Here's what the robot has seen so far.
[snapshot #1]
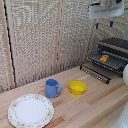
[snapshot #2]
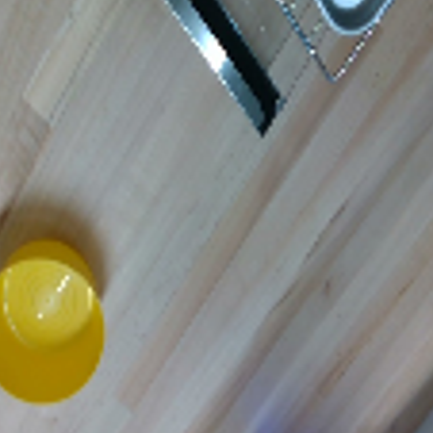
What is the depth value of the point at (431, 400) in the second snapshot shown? 0.606m.
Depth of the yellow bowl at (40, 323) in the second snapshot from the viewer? 0.494m.
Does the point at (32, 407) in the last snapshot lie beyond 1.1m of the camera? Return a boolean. False
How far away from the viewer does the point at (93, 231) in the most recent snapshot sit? 0.470m.
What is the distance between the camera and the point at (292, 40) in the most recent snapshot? 0.446m.
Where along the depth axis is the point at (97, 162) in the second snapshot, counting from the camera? 0.447m.
